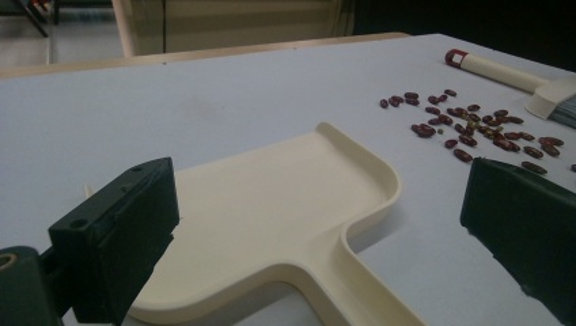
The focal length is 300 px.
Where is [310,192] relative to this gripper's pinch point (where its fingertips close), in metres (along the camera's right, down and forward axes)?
(0.006, 0.012, 0.085)

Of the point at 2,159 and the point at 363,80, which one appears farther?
the point at 363,80

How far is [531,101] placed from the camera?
0.34m

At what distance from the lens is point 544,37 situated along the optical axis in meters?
0.81

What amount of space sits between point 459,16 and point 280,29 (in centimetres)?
94.3

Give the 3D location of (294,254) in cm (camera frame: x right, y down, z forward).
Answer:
(0.3, 4.9, 15.7)

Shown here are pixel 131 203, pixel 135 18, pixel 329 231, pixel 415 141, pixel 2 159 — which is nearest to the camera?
pixel 131 203

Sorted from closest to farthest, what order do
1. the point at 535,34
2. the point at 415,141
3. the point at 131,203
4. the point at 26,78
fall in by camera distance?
the point at 131,203 → the point at 415,141 → the point at 26,78 → the point at 535,34

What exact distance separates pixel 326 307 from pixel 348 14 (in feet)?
6.05

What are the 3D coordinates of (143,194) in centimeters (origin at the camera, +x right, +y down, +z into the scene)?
(-3.5, 0.8, 7.2)

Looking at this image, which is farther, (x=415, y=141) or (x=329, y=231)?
(x=415, y=141)

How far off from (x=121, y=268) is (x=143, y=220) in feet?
0.04

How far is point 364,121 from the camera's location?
0.29 metres

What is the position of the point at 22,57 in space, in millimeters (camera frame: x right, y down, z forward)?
(-1891, -752, 2087)

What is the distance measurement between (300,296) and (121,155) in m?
0.16

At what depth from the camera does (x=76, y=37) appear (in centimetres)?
257.1

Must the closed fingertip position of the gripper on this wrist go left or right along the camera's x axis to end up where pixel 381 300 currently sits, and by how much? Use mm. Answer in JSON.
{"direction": "right", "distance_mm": 33}

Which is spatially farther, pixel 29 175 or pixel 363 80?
pixel 363 80

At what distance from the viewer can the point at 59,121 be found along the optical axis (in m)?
0.24

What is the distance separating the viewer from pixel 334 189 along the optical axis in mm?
202

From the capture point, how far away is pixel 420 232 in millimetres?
178

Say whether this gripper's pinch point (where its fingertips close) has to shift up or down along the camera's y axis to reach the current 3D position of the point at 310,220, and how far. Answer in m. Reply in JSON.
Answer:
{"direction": "down", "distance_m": 0.027}

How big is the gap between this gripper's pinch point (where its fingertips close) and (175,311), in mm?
76

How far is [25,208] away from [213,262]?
115 millimetres

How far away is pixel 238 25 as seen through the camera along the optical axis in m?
1.54

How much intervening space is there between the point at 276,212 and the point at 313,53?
34.5cm

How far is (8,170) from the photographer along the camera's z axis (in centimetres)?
18.8
